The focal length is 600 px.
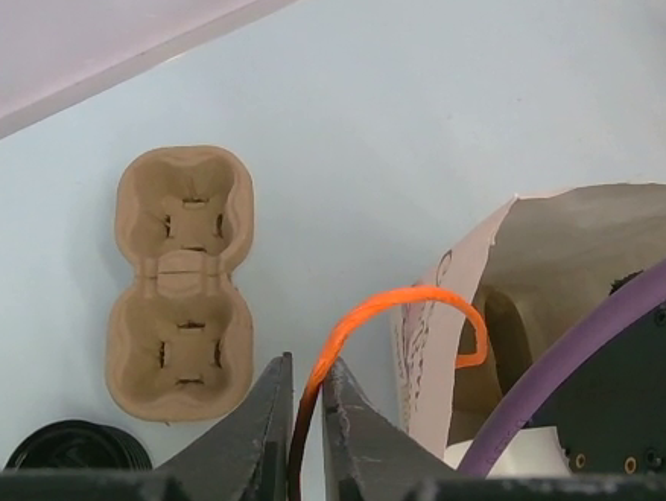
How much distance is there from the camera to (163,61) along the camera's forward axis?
58.3 centimetres

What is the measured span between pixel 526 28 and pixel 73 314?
0.490m

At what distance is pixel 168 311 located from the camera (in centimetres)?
45.3

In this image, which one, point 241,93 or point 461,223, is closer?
point 461,223

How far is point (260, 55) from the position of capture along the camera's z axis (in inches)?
22.81

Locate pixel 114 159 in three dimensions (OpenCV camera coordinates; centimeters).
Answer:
(-20.1, -8.4, 54.6)

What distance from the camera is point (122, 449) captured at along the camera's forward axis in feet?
1.281

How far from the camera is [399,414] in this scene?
0.464 m

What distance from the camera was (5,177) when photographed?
54.3 centimetres

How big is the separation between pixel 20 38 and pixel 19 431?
1.097 feet

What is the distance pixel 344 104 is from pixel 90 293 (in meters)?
0.283

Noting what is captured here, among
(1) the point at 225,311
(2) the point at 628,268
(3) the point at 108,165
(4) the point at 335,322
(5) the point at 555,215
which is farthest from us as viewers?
(3) the point at 108,165

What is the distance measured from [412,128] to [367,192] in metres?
0.075

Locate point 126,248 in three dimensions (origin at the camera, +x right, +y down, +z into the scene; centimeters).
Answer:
(-15.7, -0.1, 44.8)

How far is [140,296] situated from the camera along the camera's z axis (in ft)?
1.448

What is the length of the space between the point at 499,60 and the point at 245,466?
1.837ft

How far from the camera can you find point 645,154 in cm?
53.6

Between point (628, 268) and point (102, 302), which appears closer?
point (628, 268)

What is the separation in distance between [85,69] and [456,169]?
366 mm

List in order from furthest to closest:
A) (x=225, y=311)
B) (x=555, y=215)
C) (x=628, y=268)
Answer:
1. (x=225, y=311)
2. (x=628, y=268)
3. (x=555, y=215)

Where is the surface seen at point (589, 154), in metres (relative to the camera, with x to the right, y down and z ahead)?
(0.226, -0.084, 0.537)

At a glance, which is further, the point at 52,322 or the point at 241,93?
the point at 241,93

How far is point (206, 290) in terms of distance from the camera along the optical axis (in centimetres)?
44.3
